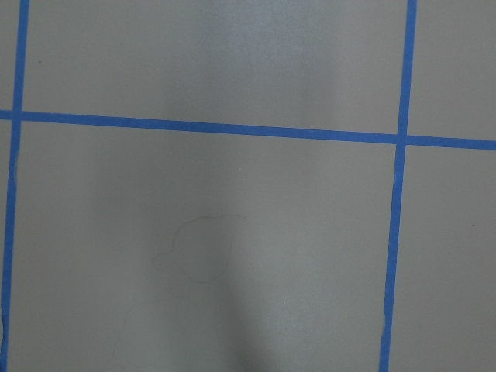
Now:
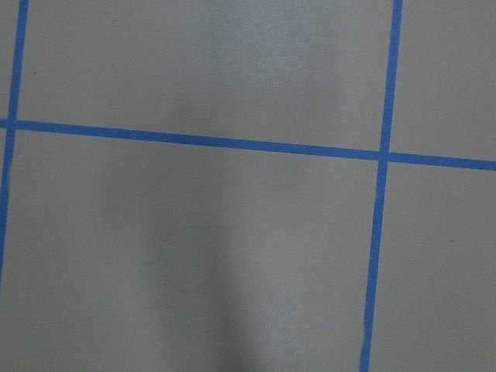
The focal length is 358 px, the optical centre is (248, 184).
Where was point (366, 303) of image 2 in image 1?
[386, 290]
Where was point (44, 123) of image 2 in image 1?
[50, 114]
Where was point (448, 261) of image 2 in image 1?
[469, 246]
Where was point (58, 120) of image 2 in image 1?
[64, 110]
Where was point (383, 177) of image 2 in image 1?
[401, 160]
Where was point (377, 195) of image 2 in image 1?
[395, 180]
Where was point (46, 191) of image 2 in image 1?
[55, 184]
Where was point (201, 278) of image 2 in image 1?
[216, 269]
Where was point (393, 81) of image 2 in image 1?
[410, 61]
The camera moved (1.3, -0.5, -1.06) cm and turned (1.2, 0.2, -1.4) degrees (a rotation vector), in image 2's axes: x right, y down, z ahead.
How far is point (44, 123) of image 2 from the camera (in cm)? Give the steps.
Same point in image 1: (50, 114)
Lens distortion: small
Corrected for the turn = (50, 114) rotated by (-1.2, -0.2, 1.4) degrees = (51, 117)
Parallax in x = 51 - 44 = 7 px, too small to triangulate
Estimated depth ~ 38.3 cm
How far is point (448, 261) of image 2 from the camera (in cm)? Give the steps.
Same point in image 1: (469, 246)
Lens distortion: small
Corrected for the turn = (469, 246) rotated by (-1.2, -0.2, 1.4) degrees = (466, 259)
Parallax in x = 466 - 448 = 18 px
Pixels from centre = 466 - 248 = 218 px
Depth = (focal length * move right - pixels from centre * move ahead) / parallax = (358 * 1.3 - 218 * (-1.06)) / 18 = (465.4 - (-231.08)) / 18 = 696.48 / 18 = 38.7 cm
